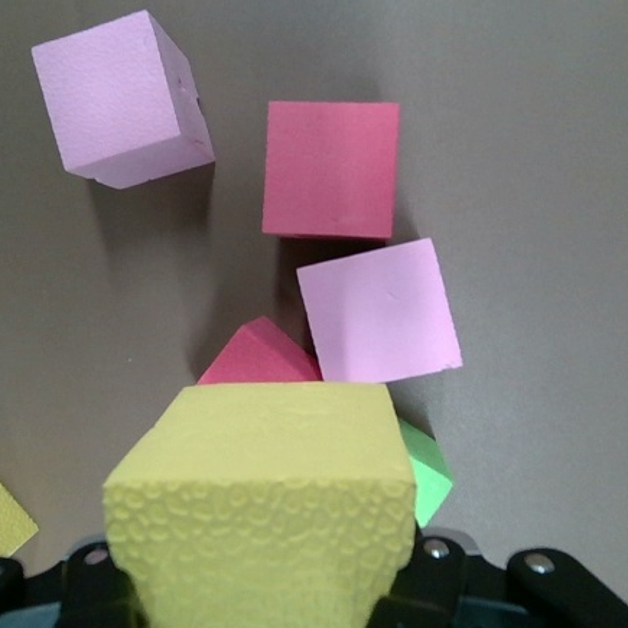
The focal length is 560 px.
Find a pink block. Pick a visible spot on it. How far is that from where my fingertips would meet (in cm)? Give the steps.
Where the fingertips would meet: at (282, 494), depth ~ 16.4 cm
Pink block: at (119, 87), depth ~ 25.6 cm
Ahead = object depth - fingertip depth = 25.6 - 16.4 = 9.2 cm
Right of the fingertips ~ -8.1 cm
Down from the fingertips ~ -15.3 cm
Straight-line distance = sqrt(ahead**2 + right**2 + down**2) = sqrt(9.2**2 + (-8.1)**2 + (-15.3)**2) = 19.6 cm
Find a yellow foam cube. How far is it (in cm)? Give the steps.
Position in the image: (260, 511)
Edges: (104, 508), (413, 508)
Size in pixels = 413 - 104 = 309 px
Actual size ~ 5.9 cm
Distance = focal length * actual size / size in pixels = 560 * 5.9 / 309 = 10.7 cm
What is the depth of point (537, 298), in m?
0.302
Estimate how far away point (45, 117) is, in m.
0.322
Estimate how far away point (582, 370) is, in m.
0.301
